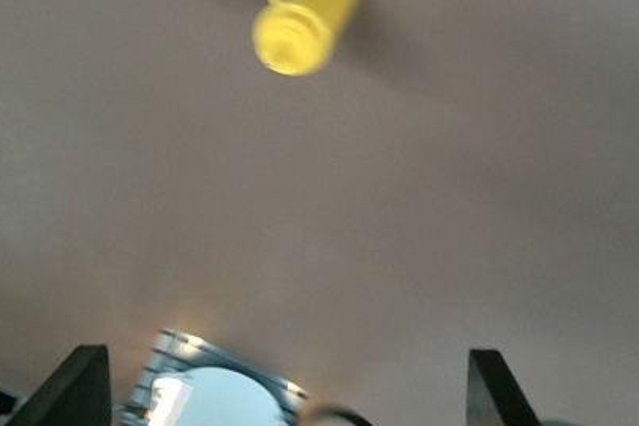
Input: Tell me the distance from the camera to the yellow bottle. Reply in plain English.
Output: The camera is separated from the yellow bottle by 38.1 centimeters.
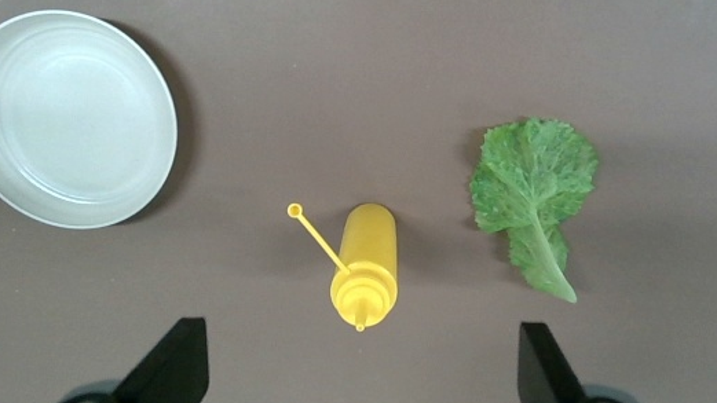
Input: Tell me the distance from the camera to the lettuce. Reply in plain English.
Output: The camera is separated from the lettuce by 48.2 centimeters.
